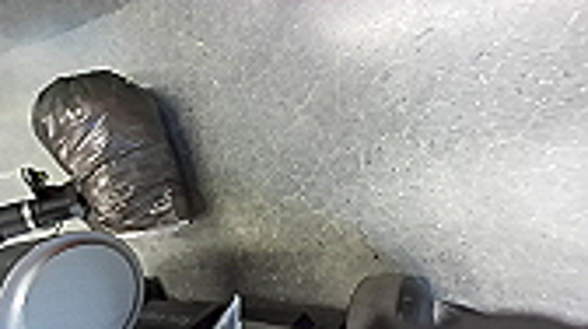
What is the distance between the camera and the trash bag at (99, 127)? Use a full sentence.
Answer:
From the lens, the trash bag at (99, 127) is about 498 millimetres away.
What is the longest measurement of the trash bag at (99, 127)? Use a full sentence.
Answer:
The longest visible dimension of the trash bag at (99, 127) is 267 millimetres.
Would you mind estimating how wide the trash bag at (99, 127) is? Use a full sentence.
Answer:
In reality, the trash bag at (99, 127) is 174 millimetres wide.
